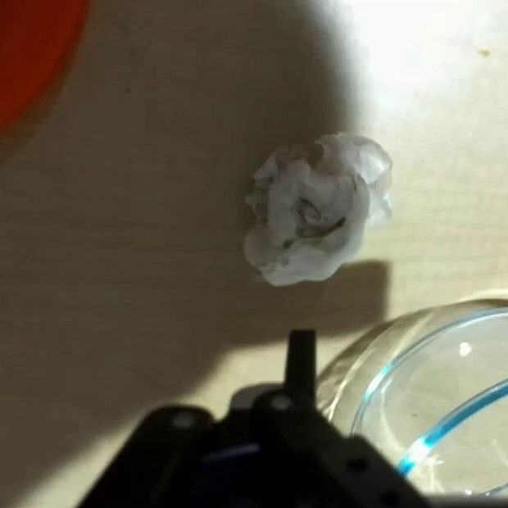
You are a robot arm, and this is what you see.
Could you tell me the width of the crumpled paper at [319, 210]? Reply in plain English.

It measures about 57 mm.

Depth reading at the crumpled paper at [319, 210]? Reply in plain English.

Estimated at 223 mm.

